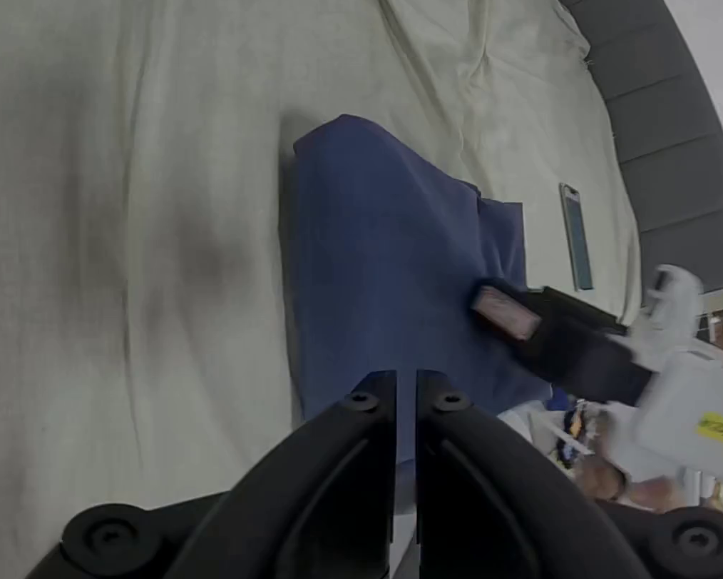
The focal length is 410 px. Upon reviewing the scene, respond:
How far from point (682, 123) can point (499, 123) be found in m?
0.596

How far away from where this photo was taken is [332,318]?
0.203 meters

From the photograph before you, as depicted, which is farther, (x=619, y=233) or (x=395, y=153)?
(x=619, y=233)

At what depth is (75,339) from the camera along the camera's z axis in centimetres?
13.4

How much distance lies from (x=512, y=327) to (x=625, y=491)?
0.469 feet

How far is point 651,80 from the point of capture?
67.0 centimetres

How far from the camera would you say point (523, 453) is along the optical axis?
0.236 feet

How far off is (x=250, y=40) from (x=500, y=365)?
0.261 meters

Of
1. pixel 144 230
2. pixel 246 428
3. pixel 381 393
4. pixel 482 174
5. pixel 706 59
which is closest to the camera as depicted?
pixel 381 393

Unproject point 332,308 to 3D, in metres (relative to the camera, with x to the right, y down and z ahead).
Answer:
(-0.014, 0.010, 0.203)

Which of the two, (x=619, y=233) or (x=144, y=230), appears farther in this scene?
(x=619, y=233)

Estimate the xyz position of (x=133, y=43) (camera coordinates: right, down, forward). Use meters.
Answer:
(-0.112, -0.108, 0.149)

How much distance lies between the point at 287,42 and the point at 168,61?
0.086m

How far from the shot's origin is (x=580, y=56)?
73.0cm

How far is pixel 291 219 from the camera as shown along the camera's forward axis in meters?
0.211

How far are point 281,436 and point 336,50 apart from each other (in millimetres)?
244

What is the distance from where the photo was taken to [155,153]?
16.0 cm

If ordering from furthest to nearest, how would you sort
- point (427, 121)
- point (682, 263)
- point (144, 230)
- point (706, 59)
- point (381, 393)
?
point (706, 59) → point (682, 263) → point (427, 121) → point (144, 230) → point (381, 393)

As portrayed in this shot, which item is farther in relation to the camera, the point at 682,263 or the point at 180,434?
the point at 682,263

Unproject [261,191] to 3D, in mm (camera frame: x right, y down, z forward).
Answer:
(-52, -48, 200)

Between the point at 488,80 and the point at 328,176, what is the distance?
32.8cm

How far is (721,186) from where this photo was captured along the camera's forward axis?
593mm

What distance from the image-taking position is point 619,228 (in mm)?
694
